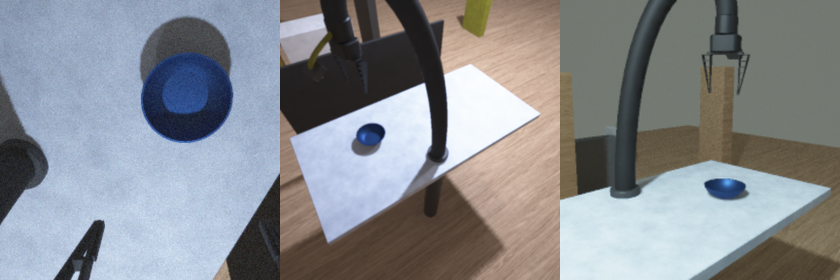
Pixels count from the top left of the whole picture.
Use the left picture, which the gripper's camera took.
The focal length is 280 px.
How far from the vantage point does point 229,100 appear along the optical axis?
38.9 centimetres

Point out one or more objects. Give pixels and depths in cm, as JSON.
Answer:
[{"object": "bowl", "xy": [187, 97], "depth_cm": 42.3}]

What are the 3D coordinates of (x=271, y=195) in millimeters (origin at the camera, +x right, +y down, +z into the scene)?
(495, 209, 1004)

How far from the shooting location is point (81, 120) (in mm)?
457

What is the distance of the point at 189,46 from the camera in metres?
0.397

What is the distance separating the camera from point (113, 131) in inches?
18.16

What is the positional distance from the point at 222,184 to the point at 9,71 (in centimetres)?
38.2

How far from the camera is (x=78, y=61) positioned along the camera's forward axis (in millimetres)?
420

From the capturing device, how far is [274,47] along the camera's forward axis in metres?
0.387

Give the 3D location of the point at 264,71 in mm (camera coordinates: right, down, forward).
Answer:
(178, -97, 401)

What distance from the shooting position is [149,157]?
1.564ft

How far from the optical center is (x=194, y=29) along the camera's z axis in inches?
15.26
